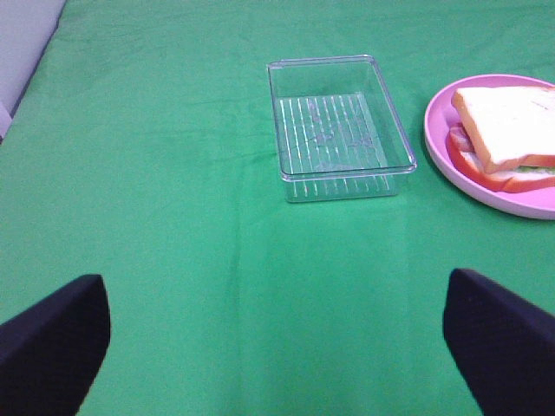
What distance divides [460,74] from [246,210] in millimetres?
359

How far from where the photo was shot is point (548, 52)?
613mm

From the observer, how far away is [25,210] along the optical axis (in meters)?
0.444

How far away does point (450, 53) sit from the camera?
61.4 centimetres

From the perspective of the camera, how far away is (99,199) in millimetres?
452

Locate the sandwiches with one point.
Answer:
(508, 129)

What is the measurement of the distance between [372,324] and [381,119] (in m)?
0.244

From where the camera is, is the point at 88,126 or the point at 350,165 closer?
the point at 350,165

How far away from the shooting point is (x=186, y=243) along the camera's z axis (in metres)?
0.417

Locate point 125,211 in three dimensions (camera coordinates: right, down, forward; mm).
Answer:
(-155, 24, 442)

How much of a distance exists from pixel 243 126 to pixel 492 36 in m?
0.407

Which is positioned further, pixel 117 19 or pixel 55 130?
pixel 117 19

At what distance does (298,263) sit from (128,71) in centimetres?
37.4

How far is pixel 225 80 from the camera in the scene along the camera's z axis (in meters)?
0.580

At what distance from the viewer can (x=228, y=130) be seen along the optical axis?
51.7 cm

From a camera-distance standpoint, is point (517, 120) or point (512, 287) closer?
point (512, 287)

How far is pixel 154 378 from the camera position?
0.340m

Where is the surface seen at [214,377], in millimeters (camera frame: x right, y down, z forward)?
(-48, 149, 340)
